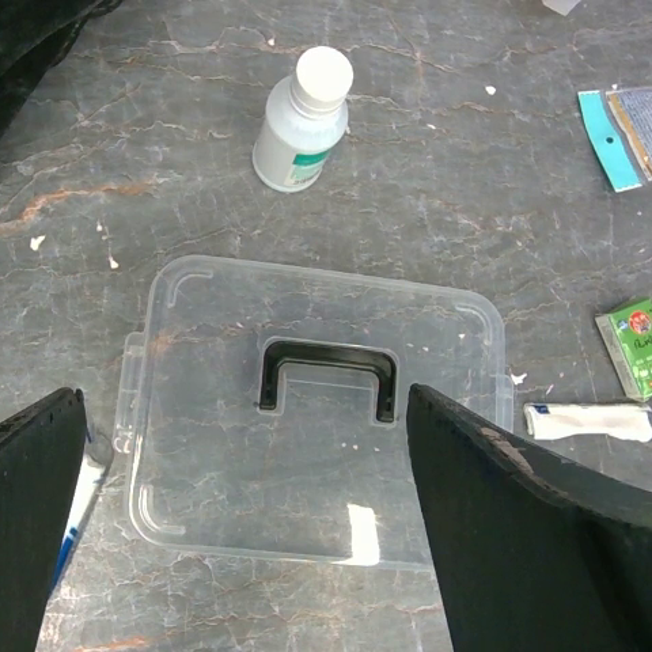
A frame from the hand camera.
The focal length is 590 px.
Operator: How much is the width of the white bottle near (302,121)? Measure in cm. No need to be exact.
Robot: 5
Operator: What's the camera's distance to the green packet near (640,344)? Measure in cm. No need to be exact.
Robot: 37
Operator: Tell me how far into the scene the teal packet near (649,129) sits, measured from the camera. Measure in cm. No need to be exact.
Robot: 41
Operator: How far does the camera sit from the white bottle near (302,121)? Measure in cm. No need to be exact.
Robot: 31
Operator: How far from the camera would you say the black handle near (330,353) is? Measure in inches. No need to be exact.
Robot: 13
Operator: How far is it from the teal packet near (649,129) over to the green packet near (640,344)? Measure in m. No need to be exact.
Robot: 0.16
